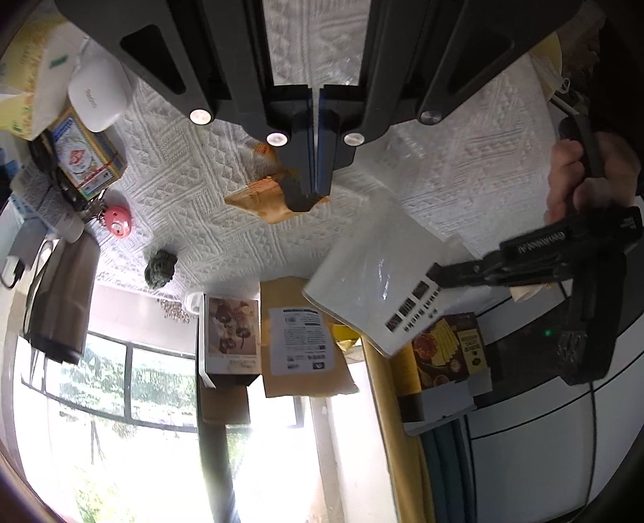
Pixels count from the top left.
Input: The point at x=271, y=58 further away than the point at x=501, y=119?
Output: no
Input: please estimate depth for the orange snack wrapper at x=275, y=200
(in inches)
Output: about 7.3 inches
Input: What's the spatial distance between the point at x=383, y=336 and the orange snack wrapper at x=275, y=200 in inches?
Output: about 5.8 inches
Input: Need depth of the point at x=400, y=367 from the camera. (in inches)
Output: about 24.9 inches
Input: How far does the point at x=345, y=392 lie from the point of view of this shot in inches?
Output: about 12.5 inches
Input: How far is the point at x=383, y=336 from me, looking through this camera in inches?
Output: about 8.1 inches
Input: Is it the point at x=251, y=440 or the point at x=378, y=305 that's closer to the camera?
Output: the point at x=378, y=305
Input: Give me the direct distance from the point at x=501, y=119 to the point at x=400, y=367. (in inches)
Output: about 25.9 inches
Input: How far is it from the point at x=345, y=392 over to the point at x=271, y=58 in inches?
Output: about 15.5 inches
